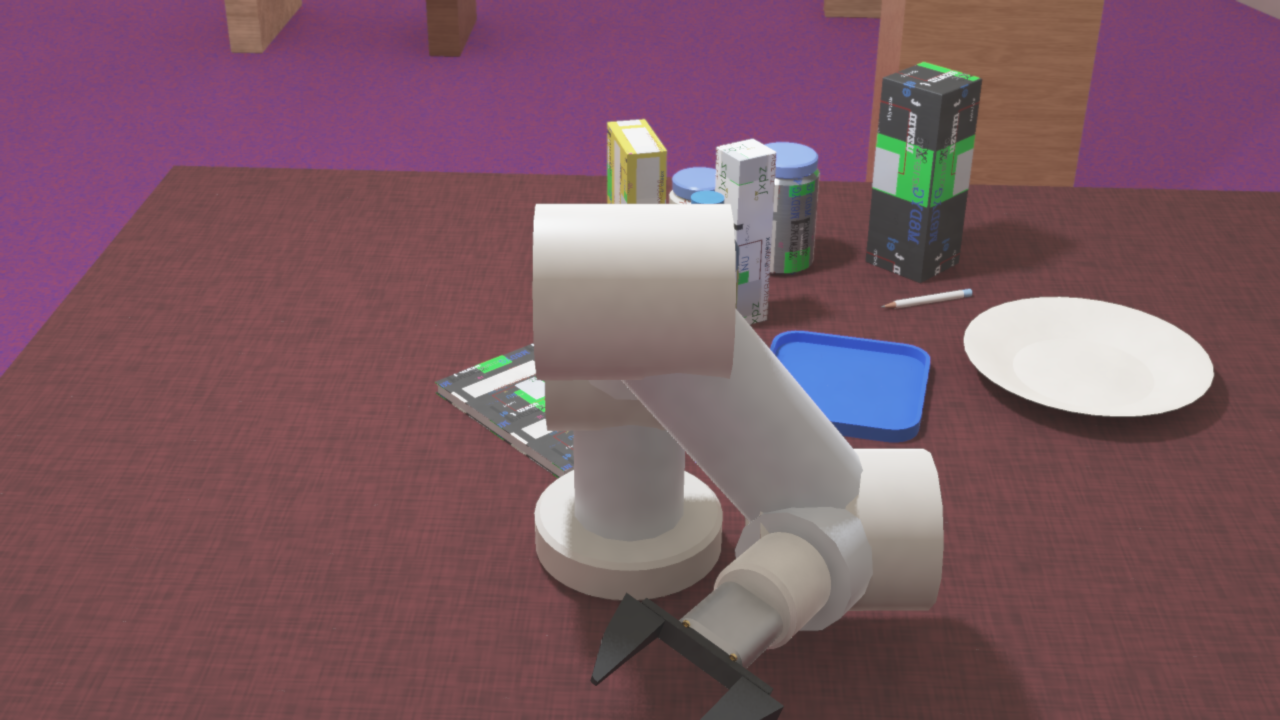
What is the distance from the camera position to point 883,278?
155.4cm

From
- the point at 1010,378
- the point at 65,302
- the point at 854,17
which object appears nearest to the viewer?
the point at 1010,378

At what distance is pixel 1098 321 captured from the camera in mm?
1445

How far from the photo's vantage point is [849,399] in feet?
4.377

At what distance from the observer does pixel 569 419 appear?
3.386 ft

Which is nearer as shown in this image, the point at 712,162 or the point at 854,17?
the point at 712,162

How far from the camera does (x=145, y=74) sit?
4136 mm

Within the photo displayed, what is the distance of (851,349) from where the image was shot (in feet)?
4.640

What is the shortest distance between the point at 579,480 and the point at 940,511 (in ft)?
0.900

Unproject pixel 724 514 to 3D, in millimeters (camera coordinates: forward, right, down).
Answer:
(1184, 67, 123)

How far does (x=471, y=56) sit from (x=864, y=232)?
284.5cm

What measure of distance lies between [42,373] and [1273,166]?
3.120 m

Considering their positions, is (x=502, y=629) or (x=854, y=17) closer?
(x=502, y=629)

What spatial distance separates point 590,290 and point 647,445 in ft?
0.726

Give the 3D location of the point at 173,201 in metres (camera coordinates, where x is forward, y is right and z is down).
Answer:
(1.710, -0.538, -0.183)

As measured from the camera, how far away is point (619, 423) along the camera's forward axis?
104.0 cm

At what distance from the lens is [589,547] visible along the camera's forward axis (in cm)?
108.7
